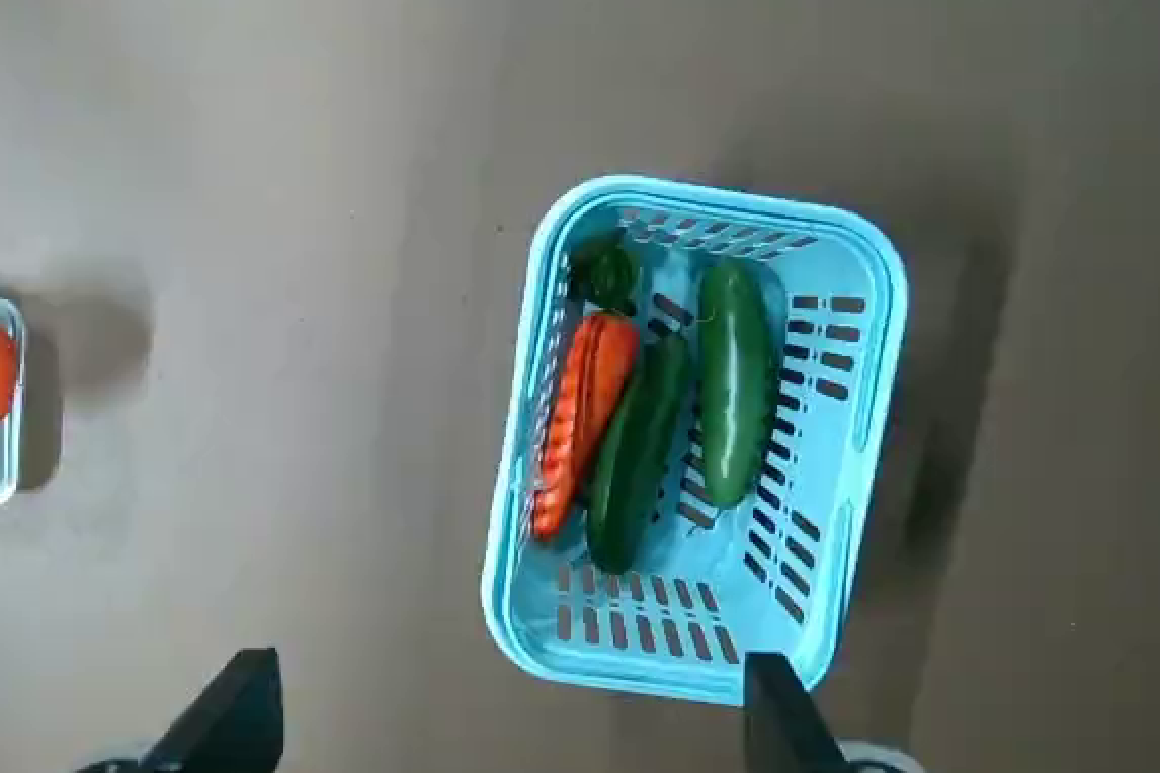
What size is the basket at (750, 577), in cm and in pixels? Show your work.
Physical span: about 27.1 cm
Edge pixels: (651, 692), (732, 193)
Apparent span = sqrt((732 - 651)^2 + (692 - 193)^2) = 506 px
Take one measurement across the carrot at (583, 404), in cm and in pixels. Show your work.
Physical span: about 16.5 cm
Edge pixels: (536, 533), (616, 315)
Apparent span = sqrt((616 - 536)^2 + (533 - 315)^2) = 232 px
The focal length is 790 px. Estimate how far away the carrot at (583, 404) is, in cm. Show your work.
Depth = focal length * physical span / apparent span = 790 * 16.5 / 232 = 56.2 cm
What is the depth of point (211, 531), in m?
0.57
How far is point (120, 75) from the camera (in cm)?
53.3
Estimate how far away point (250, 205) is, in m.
0.55
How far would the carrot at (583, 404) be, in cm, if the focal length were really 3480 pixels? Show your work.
Depth = focal length * physical span / apparent span = 3480 * 16.5 / 232 = 247.5 cm
